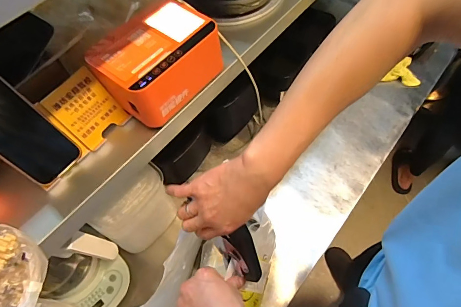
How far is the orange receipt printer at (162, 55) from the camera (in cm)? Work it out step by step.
Edges: (115, 101), (208, 17)
True span ≈ 18.9 cm
Span in the image = √((208 - 115)² + (101 - 17)²) = 125 px
Focal length ≈ 330 px
Depth = focal length × true span / span in the image = 330 × 18.9 / 125 = 49.9 cm
